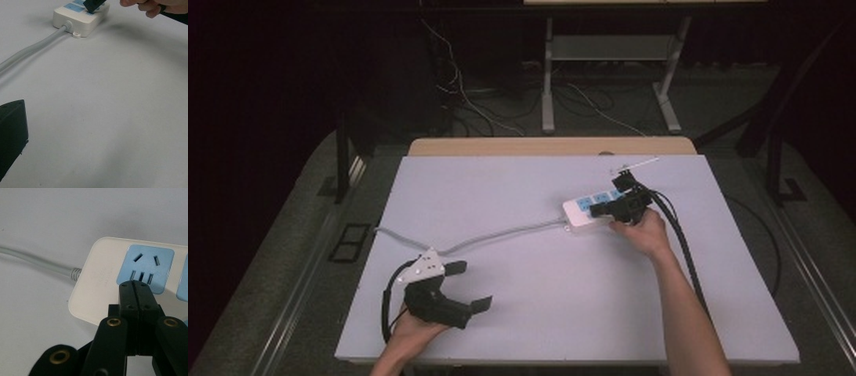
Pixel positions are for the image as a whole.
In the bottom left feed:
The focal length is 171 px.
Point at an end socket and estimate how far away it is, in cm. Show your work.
Position in the image: (147, 266)
Edges: (124, 261), (168, 272)
Apparent size = √((168 - 124)² + (272 - 261)²) = 45 px
Actual size ≈ 3.3 cm
Depth = focal length × actual size / apparent size = 171 × 3.3 / 45 = 12.5 cm
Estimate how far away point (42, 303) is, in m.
0.175
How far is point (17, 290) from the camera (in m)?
0.195
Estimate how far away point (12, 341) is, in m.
0.170
